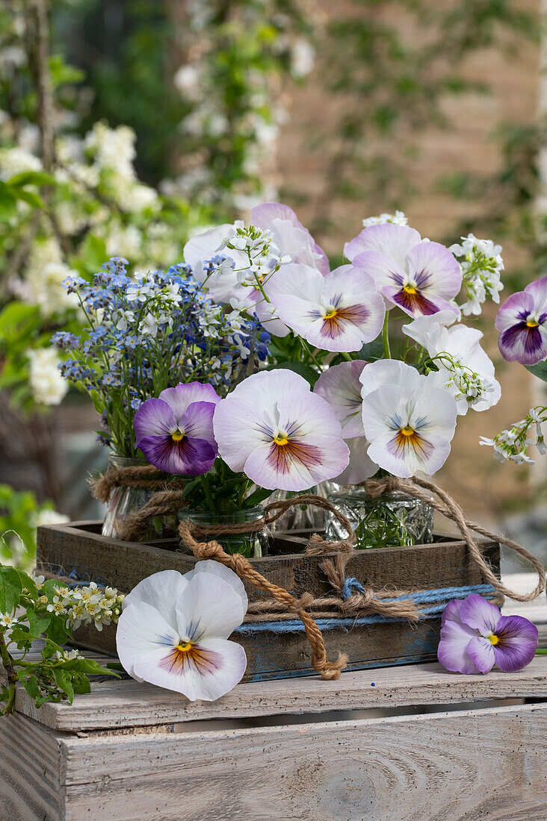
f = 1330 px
Q1. Please compute the straight-line distance between the wooden crate at pixel (288, 575) and the bouquet of flowers at pixel (309, 367). (in centimetres) Number only.
A1. 10.9

Q2. What's the distance to the bouquet of flowers from the camera position, in centimetres? Number only.
A2. 67.5

Q3. Where along the depth axis is the wooden crate at pixel (288, 575), counting from the camera, in centimetres? Number only.
A3. 63.3

